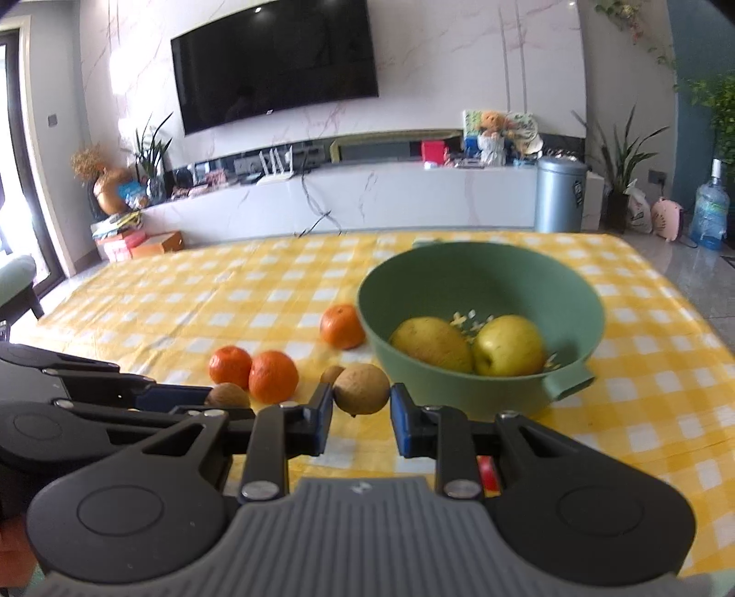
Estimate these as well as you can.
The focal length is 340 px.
Determine whether the green bowl @ (483, 275) is located at a distance greater than 19 centimetres from the camera. Return a boolean. True
Please determine whether the spot at pixel (285, 285) is closer to the camera than the paler brown fruit @ (361, 388). Return a boolean. False
Is the spot at pixel (553, 406) less than 10 centimetres away from where the picture was taken? Return a boolean. False
how about the spot at pixel (619, 172), is it farther than 73 centimetres from the camera
Return a boolean. True
How far is the spot at pixel (511, 45) from where the picture was taken (centimetres)? A rough figure will do. Say it as you would aloud. One hundred thirty centimetres.
From where this photo was taken, how far away is the spot at pixel (110, 445) (centimetres)? A rough figure will do. Say it as you would aloud. Eight centimetres.
How far into the scene is the spot at pixel (126, 313), counting from the camera (centimetres)? A rough figure will do. Say it as you would aloud. Forty-six centimetres.
Given 70 centimetres, is the spot at pixel (468, 190) nearer the camera than that? Return a boolean. False
